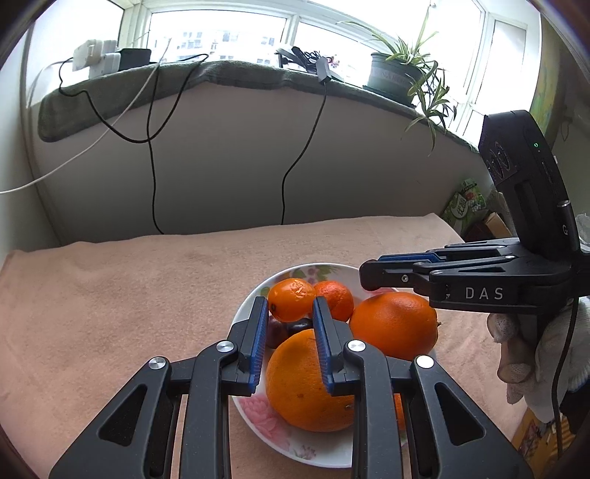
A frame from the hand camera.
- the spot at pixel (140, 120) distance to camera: 9.3 inches
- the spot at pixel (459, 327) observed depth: 8.6 inches
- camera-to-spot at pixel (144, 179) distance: 11.7 inches
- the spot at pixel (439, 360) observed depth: 7.2 inches
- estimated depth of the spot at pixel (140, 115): 9.2 inches
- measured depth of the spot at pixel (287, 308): 4.6 inches
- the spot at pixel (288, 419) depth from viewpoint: 4.3 inches
